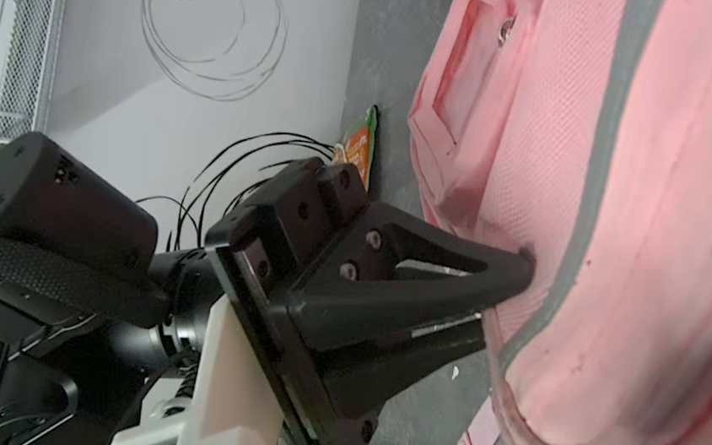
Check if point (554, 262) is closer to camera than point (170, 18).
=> yes
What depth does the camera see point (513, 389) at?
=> 162 mm
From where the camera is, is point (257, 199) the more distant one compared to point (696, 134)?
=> yes
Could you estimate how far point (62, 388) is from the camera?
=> 265 mm
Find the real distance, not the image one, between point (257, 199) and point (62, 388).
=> 127 mm
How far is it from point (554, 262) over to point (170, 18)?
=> 716 mm
